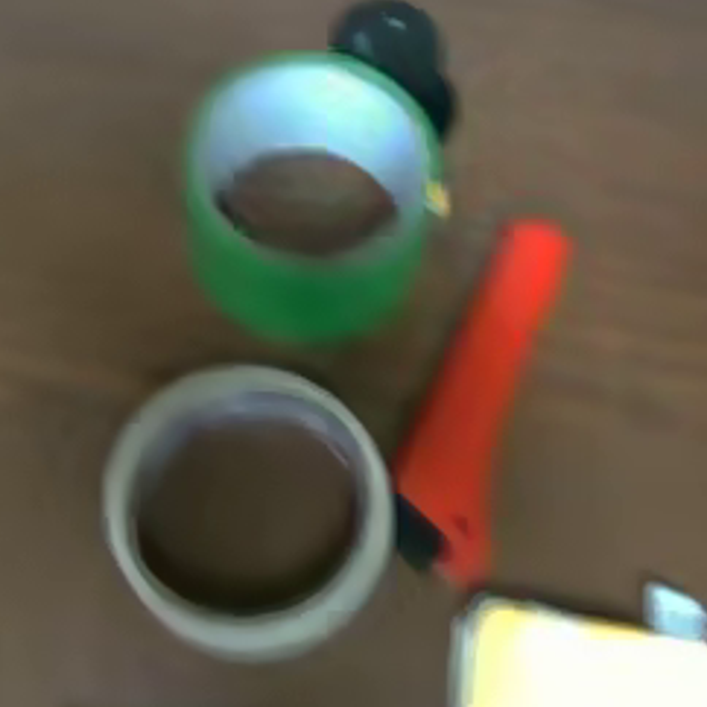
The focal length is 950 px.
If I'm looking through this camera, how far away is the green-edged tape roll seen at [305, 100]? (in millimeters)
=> It's about 343 mm away.
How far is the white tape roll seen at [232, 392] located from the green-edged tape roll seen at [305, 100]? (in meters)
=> 0.11 m or so.
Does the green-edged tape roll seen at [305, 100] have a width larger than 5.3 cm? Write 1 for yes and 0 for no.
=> 1
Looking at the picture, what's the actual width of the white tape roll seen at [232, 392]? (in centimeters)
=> Maybe 10 cm.
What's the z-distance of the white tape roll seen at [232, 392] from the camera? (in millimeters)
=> Maybe 326 mm.
